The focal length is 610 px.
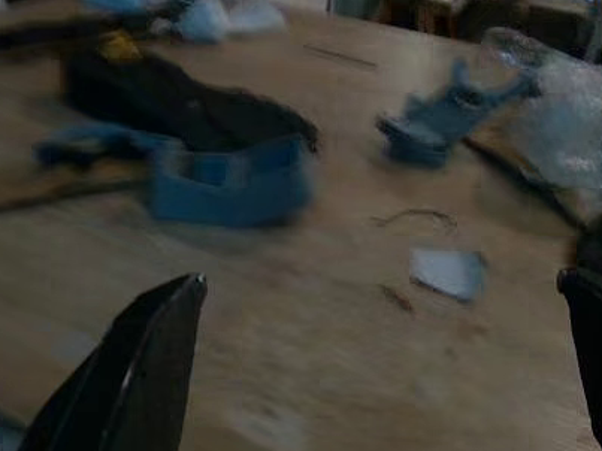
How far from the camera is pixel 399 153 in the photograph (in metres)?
0.447

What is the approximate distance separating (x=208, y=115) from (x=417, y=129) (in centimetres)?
15.3

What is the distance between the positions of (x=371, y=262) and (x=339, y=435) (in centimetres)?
11.5

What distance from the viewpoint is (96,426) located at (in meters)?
0.072

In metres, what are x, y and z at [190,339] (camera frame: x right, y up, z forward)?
(-0.018, -0.019, 0.105)

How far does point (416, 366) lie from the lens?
10.39 inches

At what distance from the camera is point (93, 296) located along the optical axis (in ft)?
0.934

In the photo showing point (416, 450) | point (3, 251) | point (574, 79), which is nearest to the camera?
point (416, 450)

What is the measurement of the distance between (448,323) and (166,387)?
21.9 centimetres

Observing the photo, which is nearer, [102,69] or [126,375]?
[126,375]

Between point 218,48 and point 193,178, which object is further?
point 218,48

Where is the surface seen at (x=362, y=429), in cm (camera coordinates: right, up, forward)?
(2.4, -7.7, 23.4)

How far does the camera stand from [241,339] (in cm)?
26.9

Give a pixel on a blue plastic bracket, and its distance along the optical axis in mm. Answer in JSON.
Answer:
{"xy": [229, 182], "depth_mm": 349}

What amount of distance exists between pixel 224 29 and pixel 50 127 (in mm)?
309

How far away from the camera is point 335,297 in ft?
0.982

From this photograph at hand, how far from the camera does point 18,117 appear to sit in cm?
44.0

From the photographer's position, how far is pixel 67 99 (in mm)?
472
